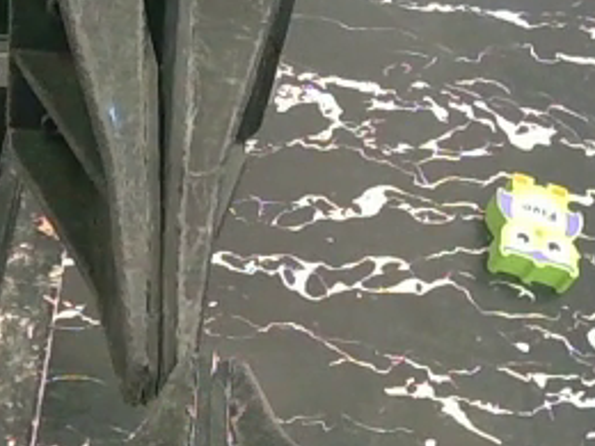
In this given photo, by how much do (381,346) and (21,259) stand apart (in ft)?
0.65

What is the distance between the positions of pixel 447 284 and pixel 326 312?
0.259ft

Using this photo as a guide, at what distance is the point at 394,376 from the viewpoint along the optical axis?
477 mm

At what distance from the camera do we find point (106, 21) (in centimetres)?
15.2

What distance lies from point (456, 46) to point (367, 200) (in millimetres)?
177

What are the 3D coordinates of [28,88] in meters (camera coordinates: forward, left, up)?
(0.191, 0.058, 0.029)

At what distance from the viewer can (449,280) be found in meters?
0.53

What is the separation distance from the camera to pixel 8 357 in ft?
1.41

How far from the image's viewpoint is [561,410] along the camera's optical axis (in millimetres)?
492

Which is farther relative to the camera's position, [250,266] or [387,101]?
[387,101]

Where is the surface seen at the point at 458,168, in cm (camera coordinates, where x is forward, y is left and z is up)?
(58.7, -10.2, 3.5)

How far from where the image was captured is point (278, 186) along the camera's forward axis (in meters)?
0.54

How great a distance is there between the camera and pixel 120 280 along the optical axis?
0.501ft

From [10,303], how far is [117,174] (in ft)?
1.06

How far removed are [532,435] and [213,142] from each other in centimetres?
36.9

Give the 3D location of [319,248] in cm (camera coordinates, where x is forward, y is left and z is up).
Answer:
(51.8, -1.2, -1.5)

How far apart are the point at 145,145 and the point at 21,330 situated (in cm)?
31.7

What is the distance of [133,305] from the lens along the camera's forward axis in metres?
0.15

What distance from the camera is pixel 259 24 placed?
0.526ft
